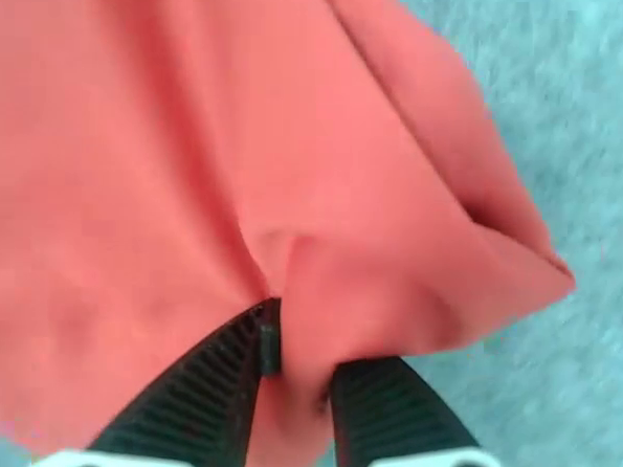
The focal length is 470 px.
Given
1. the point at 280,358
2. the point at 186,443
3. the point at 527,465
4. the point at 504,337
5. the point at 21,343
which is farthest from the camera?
the point at 527,465

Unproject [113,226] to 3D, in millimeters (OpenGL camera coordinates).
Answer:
(-59, 2, -143)

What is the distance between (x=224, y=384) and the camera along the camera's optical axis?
0.326 feet

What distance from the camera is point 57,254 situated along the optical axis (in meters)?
0.15

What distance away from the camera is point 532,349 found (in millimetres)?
180

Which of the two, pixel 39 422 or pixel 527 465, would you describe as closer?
pixel 39 422

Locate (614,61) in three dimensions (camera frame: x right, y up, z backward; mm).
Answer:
(95, 54, -146)

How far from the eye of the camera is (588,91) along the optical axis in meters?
0.15

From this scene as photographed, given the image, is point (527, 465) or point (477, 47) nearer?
point (477, 47)

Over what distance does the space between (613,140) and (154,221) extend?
0.15m

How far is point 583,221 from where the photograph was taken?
0.16 meters

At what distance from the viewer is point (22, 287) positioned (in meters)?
0.15

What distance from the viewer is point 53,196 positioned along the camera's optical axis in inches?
5.53

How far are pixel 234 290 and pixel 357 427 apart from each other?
0.226ft

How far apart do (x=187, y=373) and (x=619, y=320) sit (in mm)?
168

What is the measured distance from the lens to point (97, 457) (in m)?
0.07

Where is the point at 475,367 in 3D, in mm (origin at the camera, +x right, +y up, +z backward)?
(63, -51, -178)

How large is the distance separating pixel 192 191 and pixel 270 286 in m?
0.04

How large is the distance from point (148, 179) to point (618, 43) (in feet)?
0.49

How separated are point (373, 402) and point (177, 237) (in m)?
0.08

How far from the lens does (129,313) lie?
15.2 centimetres

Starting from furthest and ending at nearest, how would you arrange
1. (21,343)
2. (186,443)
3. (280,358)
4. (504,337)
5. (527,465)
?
(527,465) → (504,337) → (21,343) → (280,358) → (186,443)
